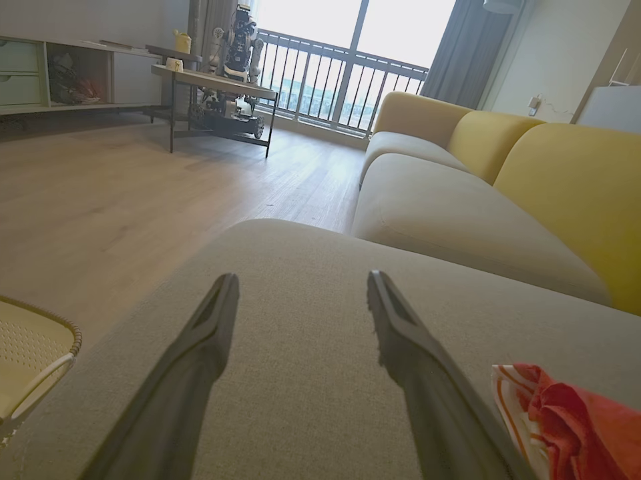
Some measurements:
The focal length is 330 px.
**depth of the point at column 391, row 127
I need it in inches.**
~116.4 in

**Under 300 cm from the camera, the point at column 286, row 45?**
nope

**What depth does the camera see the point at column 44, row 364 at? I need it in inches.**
~20.2 in

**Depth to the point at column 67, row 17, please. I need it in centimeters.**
~198.0 cm

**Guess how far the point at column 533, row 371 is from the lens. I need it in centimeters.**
~25.7 cm

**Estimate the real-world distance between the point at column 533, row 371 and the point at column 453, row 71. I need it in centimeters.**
~391.0 cm

